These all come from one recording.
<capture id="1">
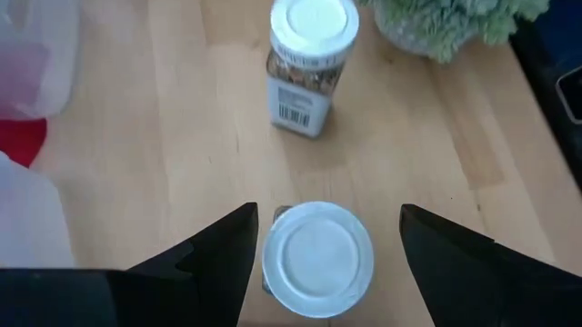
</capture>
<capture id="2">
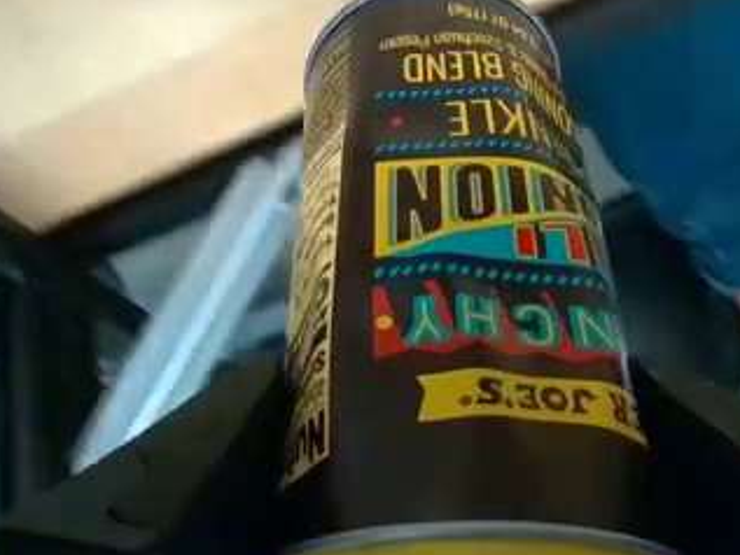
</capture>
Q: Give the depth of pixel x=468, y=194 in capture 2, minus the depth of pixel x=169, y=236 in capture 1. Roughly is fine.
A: -5 in
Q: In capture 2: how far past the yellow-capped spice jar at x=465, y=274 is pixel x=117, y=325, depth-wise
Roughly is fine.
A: 9 in
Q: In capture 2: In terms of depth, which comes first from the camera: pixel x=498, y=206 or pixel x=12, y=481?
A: pixel x=498, y=206
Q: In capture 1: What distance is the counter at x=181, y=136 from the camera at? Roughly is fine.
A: 10 in
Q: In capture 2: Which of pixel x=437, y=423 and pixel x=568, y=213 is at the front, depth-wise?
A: pixel x=437, y=423
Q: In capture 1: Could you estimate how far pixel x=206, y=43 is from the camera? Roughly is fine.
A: 11 in
